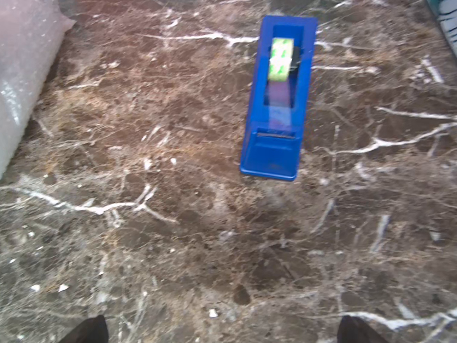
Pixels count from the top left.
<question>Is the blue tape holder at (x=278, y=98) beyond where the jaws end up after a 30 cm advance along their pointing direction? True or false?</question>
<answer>false</answer>
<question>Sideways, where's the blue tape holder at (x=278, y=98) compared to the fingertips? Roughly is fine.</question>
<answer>Around 5 cm right.</answer>
